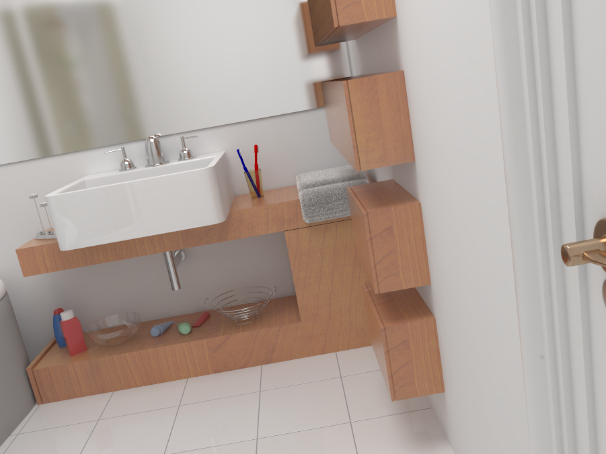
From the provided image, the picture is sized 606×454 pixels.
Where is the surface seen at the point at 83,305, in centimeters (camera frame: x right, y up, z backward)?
(-107, -38, -291)

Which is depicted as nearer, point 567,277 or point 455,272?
point 567,277

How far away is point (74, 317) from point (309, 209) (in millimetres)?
1178

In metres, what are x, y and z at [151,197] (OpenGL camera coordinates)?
(-0.57, 0.11, -2.25)

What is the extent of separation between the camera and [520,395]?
1075 mm

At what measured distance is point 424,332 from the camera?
1.75 metres

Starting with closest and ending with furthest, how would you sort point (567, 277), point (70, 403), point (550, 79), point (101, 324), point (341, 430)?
point (550, 79), point (567, 277), point (341, 430), point (70, 403), point (101, 324)

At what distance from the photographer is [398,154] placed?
5.33 ft

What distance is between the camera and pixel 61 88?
2664 millimetres

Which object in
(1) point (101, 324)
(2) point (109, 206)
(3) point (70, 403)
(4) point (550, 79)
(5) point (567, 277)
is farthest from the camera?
(1) point (101, 324)

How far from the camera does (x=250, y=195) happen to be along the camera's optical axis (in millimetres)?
2660

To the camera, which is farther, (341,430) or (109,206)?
(109,206)

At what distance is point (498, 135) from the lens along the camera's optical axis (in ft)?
3.12

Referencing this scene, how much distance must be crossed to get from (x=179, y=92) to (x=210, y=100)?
142 mm

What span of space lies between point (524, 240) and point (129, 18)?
7.52 feet

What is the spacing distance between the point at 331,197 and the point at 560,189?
1.72 meters

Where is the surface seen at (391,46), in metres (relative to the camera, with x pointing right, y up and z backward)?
(0.25, 0.51, -1.68)

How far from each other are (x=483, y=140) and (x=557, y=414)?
0.46m

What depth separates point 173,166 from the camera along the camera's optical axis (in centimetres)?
263

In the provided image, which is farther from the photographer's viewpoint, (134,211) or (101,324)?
(101,324)

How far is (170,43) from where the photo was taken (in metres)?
2.64

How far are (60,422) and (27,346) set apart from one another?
2.15ft

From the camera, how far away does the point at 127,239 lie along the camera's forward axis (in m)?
2.29
